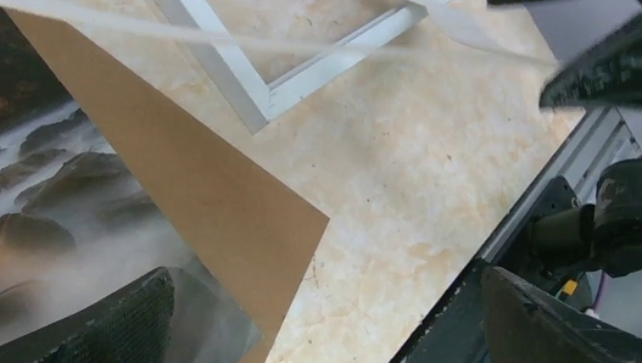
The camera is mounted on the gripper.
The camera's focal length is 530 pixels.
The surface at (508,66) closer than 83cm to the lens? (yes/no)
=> Yes
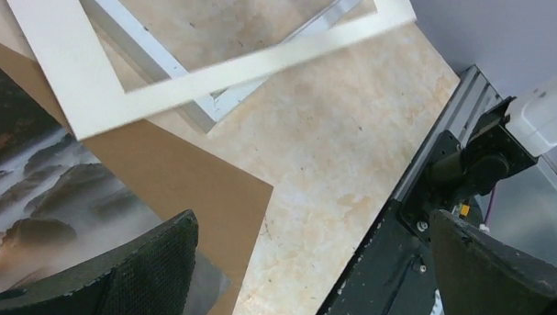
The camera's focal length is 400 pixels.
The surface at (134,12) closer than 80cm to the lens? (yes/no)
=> Yes
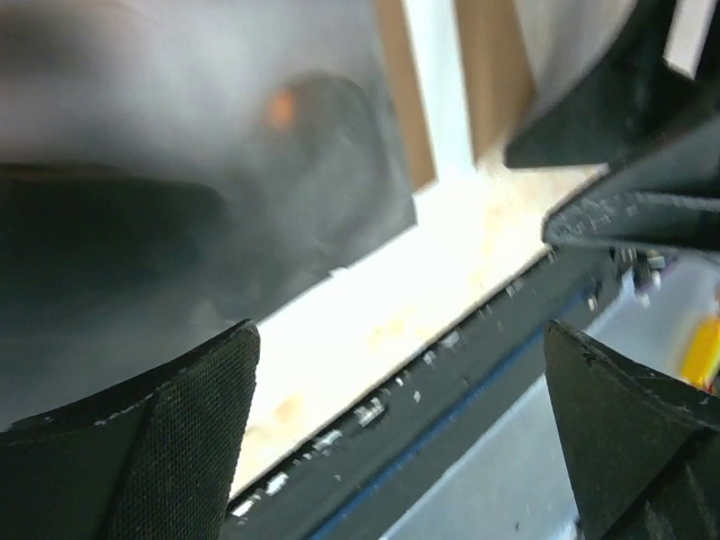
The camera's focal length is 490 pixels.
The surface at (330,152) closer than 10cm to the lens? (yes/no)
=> No
